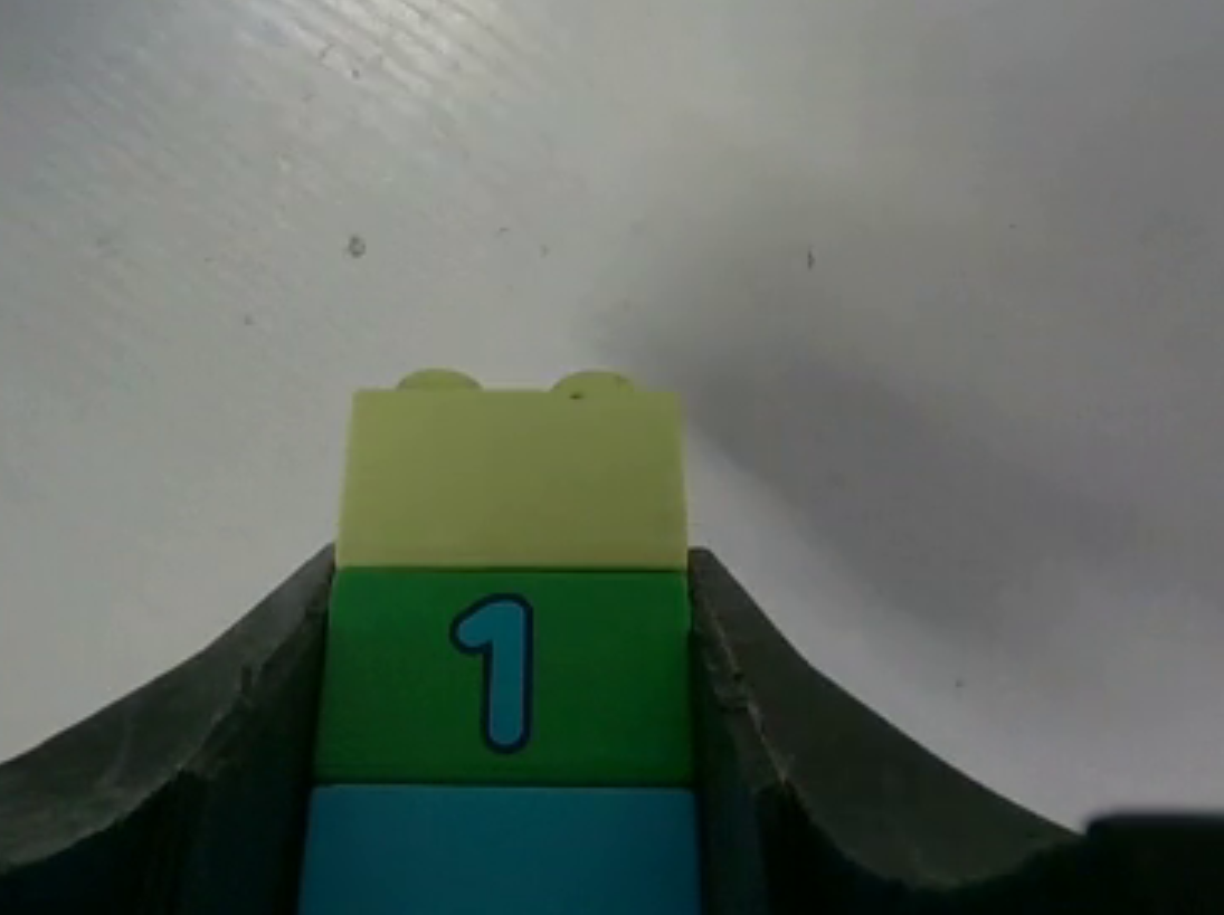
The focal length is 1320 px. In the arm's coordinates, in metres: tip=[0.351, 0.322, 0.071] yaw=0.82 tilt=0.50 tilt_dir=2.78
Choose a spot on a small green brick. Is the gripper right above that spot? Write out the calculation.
Small green brick: pixel (461, 672)
Where the gripper would land: (520, 575)
Offset right in the picture ~ 0.003 m
Offset up in the picture ~ 0.010 m (measured in the arm's xy plane; from this camera angle, the point appears below the landing spot)
Picture right, in the arm's axes = (cos(yaw), sin(yaw)) = (cos(0.82), sin(0.82)) = (0.682, 0.731)
Picture up, in the arm's axes = (-sin(yaw), cos(yaw)) = (-0.731, 0.682)
Move = offset right * picture right + offset up * picture up = 0.003 * (0.682, 0.731) + 0.010 * (-0.731, 0.682) = (-0.005, 0.009) m
Target = tip + move = (0.351, 0.322) + (-0.005, 0.009) = (0.346, 0.331) m
Length of the move = sqrt((-0.005)**2 + 0.009**2) = 0.010 m
Lined up (within 0.02 m)? 0.010 < 0.02, so yes
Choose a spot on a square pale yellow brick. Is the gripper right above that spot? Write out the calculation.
Square pale yellow brick: pixel (467, 477)
Where the gripper would land: (520, 575)
Offset right in the picture ~ -0.001 m
Offset up in the picture ~ 0.020 m
Picture right, in the arm's axes = (cos(yaw), sin(yaw)) = (cos(0.82), sin(0.82)) = (0.682, 0.731)
Picture up, in the arm's axes = (-sin(yaw), cos(yaw)) = (-0.731, 0.682)
Move = offset right * picture right + offset up * picture up = -0.001 * (0.682, 0.731) + 0.020 * (-0.731, 0.682) = (-0.015, 0.013) m
Target = tip + move = (0.351, 0.322) + (-0.015, 0.013) = (0.336, 0.335) m
Length of the move = sqrt((-0.015)**2 + 0.013**2) = 0.01985 m
Lined up (within 0.02 m)? 0.01985 < 0.02, so yes
